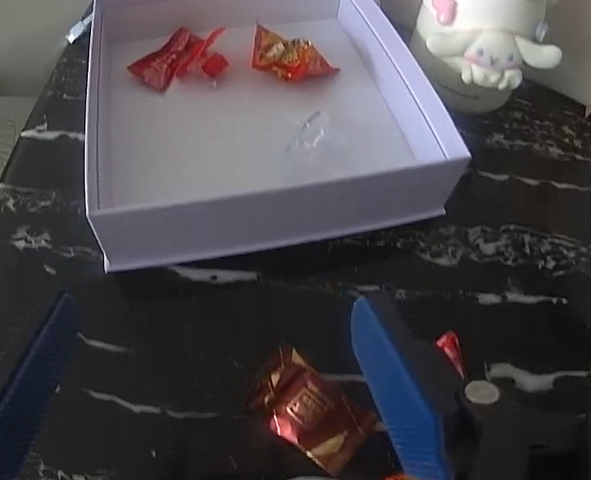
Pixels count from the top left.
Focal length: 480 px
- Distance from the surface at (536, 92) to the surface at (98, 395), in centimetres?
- Looks like 43.4 centimetres.
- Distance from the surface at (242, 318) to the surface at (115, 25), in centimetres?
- Looks like 27.1 centimetres.
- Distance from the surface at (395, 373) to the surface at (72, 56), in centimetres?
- Looks like 39.5 centimetres.
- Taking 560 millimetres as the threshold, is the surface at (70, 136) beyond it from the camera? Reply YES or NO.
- NO.
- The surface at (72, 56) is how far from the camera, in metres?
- Maybe 0.370 metres.
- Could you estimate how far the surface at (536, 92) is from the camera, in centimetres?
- It's roughly 40.4 centimetres from the lens.
